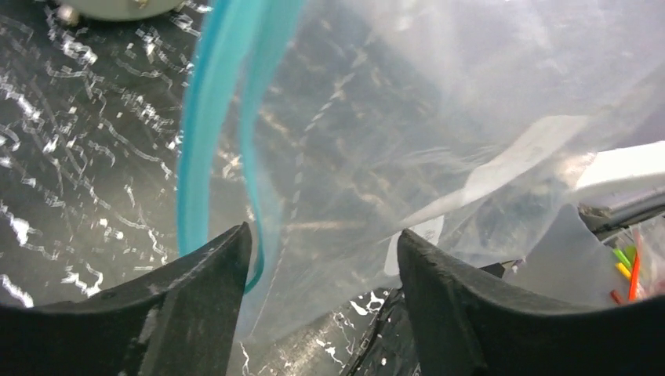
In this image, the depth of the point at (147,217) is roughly 37.8 cm.
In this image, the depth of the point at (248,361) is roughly 35.2 cm.
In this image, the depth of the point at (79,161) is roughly 37.7 cm.
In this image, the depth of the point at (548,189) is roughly 52.6 cm.
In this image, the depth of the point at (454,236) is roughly 49.7 cm.
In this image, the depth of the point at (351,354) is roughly 39.7 cm.
